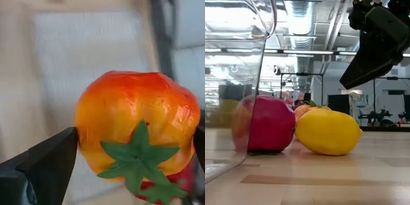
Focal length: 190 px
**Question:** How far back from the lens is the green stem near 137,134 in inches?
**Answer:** 3.6

